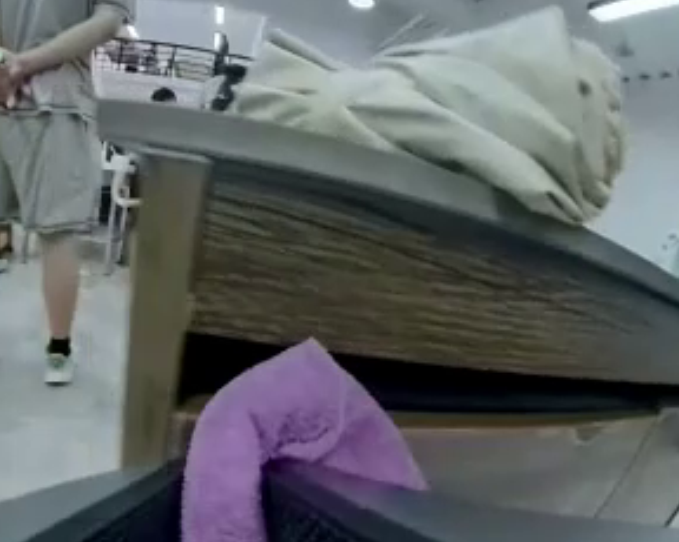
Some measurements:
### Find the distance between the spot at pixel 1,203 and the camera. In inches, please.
28.5 inches

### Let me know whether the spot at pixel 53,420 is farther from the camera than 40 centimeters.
Yes

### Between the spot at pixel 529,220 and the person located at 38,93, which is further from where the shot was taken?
The person located at 38,93

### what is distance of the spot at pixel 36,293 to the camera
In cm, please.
147.0 centimeters

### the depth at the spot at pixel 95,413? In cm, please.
87.6 centimeters

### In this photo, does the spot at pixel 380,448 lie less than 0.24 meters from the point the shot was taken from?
Yes

